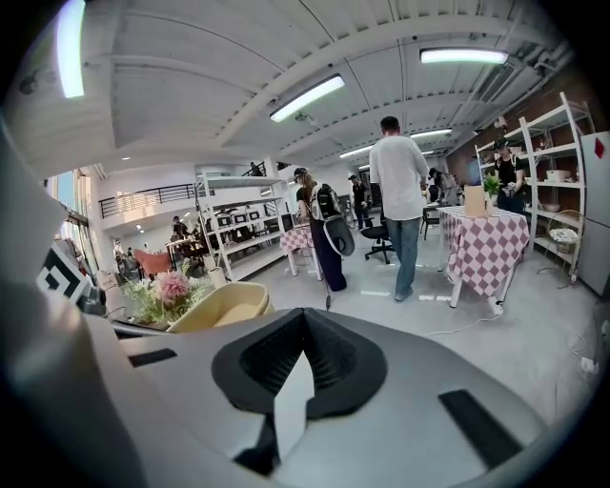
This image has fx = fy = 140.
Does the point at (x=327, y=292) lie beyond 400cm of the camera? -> No.
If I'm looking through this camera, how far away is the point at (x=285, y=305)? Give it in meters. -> 1.608m.
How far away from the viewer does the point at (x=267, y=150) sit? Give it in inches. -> 138.5in.
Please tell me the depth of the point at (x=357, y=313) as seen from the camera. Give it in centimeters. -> 124.2cm.
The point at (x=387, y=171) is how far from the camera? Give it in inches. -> 43.8in.
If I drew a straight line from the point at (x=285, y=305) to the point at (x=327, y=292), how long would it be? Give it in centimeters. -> 52.9cm.
